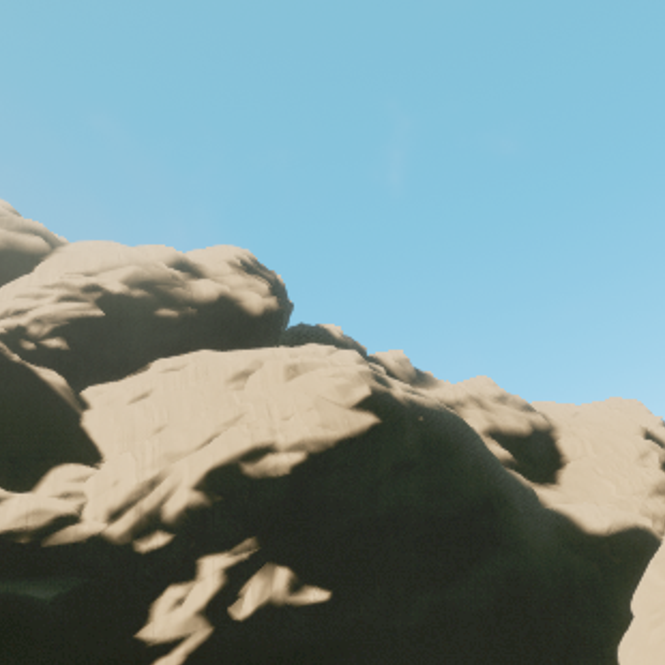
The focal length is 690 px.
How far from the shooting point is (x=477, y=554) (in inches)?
2103

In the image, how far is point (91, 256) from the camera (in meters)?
75.2

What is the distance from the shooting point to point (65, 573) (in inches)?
1748

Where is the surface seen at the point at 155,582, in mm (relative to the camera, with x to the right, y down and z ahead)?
(-10464, 15482, 45387)

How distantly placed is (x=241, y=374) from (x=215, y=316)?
18302 millimetres

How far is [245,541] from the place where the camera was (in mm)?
45710

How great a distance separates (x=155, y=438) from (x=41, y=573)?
11157 millimetres

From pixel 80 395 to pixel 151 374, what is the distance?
5.59m

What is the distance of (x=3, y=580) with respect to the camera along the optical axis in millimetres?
43461

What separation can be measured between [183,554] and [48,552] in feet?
24.4

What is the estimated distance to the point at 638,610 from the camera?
81.1 ft

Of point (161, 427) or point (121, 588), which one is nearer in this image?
point (121, 588)

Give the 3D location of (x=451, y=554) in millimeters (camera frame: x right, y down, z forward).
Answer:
(9396, 17252, 52471)

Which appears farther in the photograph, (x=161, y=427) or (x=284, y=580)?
(x=161, y=427)

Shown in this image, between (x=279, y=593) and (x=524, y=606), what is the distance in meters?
22.8

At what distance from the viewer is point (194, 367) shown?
198 feet

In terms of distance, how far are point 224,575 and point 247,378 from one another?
699 inches

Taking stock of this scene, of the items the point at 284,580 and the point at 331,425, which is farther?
the point at 331,425

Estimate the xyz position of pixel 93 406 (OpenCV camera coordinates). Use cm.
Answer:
(-1789, 578, 5779)

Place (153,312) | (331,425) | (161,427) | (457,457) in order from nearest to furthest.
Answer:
(331,425) → (161,427) → (457,457) → (153,312)

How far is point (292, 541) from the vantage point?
46.5 metres

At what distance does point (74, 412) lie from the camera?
57.3m

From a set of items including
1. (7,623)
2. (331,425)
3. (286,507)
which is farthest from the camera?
(331,425)
